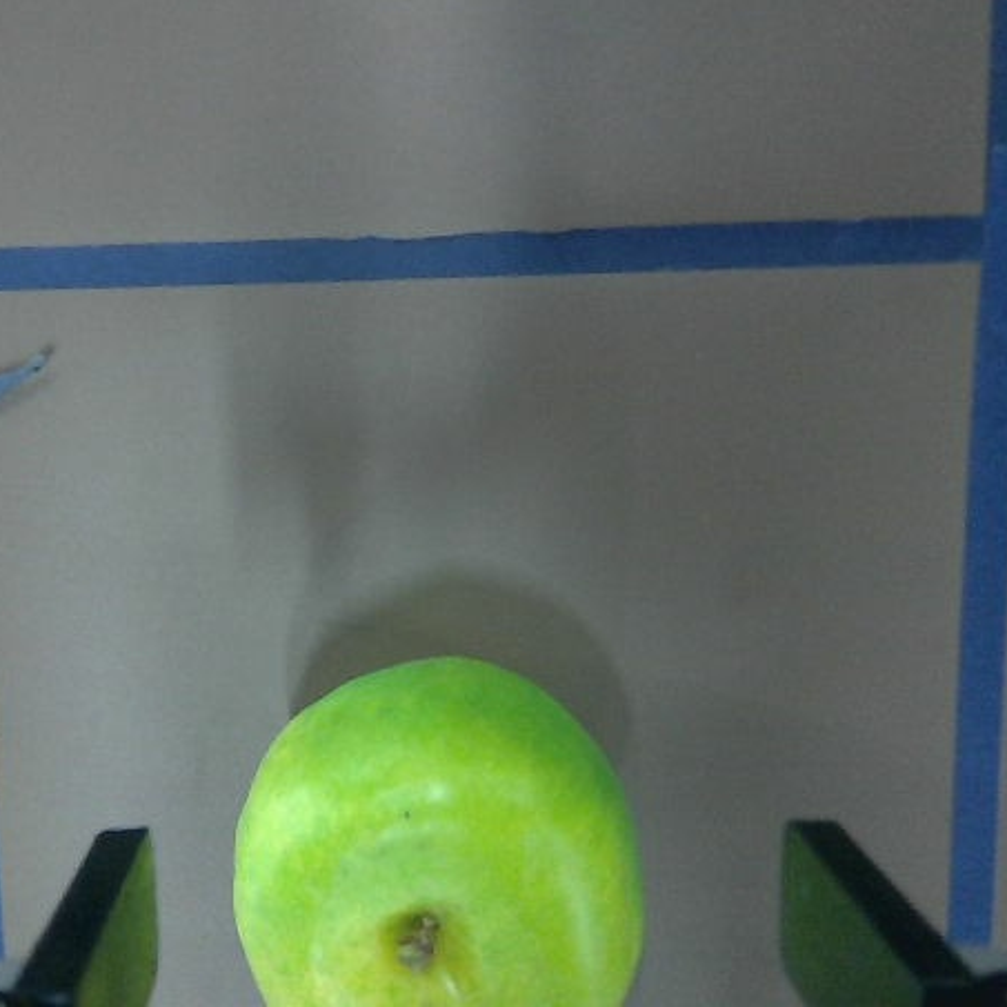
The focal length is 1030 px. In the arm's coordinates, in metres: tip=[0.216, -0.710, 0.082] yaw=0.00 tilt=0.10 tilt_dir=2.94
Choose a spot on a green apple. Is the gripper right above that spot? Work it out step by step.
Green apple: at (436, 852)
Spot straight below the gripper: (466, 773)
Gap right in the image ≈ -0.006 m
Gap up in the image ≈ -0.013 m
Image right, in the arm's axes = (cos(yaw), sin(yaw)) = (cos(0.00), sin(0.00)) = (1.000, 0.000)
Image up, in the arm's axes = (-sin(yaw), cos(yaw)) = (0.000, 1.000)
Move = gap right × image right + gap up × image up = -0.006 × (1.000, 0.000) + (-0.013) × (0.000, 1.000) = (-0.006, -0.013) m
Goal = tip + move = (0.216, -0.710) + (-0.006, -0.013) = (0.210, -0.723) m
Length of the move = √((-0.006)² + (-0.013)²) = 0.014 m
Lined up (within 0.02 m)? 0.014 < 0.02, so yes
